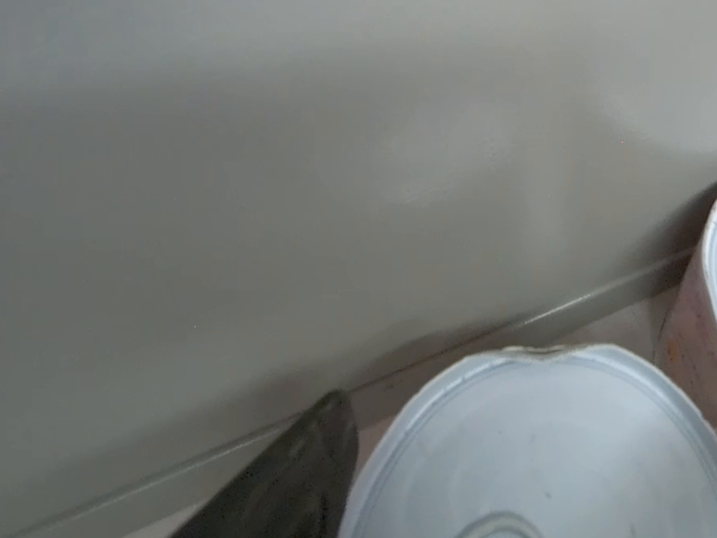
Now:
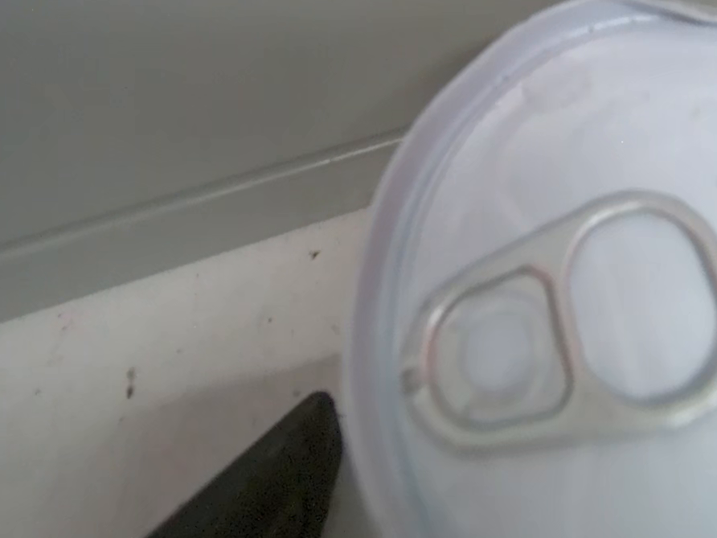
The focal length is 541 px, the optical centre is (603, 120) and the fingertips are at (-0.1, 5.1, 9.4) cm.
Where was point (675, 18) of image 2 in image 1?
[520, 359]
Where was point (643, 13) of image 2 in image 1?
[498, 357]
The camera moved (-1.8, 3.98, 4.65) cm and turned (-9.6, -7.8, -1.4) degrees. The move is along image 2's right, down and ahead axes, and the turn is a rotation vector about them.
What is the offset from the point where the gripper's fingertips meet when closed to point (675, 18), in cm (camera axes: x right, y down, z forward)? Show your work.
Same point in image 1: (520, 359)
Lens distortion: small, but non-square pixels can throw off triangulation
Depth by eye ≈ 7.5 cm
Right of the camera = (x − centre x) × depth ÷ focal length = (675 − 603) × 7.5 ÷ 541 = 1.0 cm
Down from the camera = (y − centre y) × depth ÷ focal length = (18 − 120) × 7.5 ÷ 541 = -1.4 cm
From the fingertips = (right, down, depth) − fingertips = (1.0, -1.4, 7.5) − (-0.1, 5.1, 9.4) = (1.1, -6.5, -1.9) cm
Is that point where the fingertips would close? no
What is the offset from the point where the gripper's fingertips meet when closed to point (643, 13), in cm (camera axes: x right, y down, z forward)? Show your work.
Same point in image 1: (498, 357)
Lens distortion: small, but non-square pixels can throw off triangulation
Depth by eye ≈ 7.5 cm
Right of the camera = (x − centre x) × depth ÷ focal length = (643 − 603) × 7.5 ÷ 541 = 0.6 cm
Down from the camera = (y − centre y) × depth ÷ focal length = (13 − 120) × 7.5 ÷ 541 = -1.5 cm
From the fingertips = (right, down, depth) − fingertips = (0.6, -1.5, 7.5) − (-0.1, 5.1, 9.4) = (0.7, -6.6, -1.9) cm
Is that point where the fingertips would close? no
